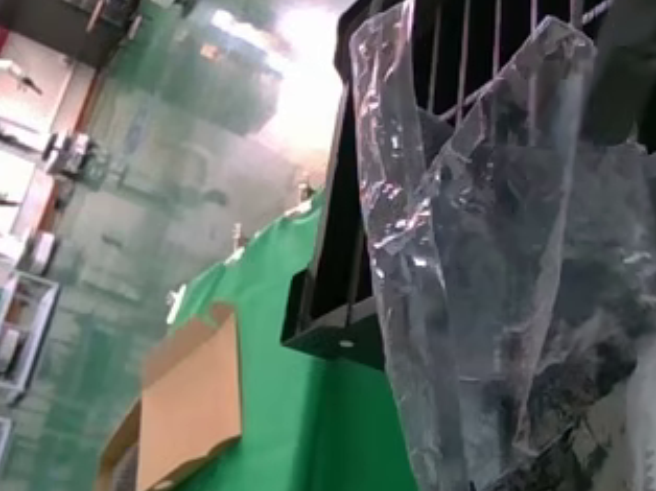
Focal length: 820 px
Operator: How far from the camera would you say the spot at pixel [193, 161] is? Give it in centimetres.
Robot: 480.8 centimetres
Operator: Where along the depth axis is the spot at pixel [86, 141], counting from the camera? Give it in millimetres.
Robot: 8117 millimetres
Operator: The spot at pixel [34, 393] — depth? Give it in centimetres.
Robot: 629.0 centimetres
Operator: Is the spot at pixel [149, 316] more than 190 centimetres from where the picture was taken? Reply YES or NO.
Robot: YES
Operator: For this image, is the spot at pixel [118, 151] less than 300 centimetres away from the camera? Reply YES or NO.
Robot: NO
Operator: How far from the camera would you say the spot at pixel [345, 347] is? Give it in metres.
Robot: 0.597 metres
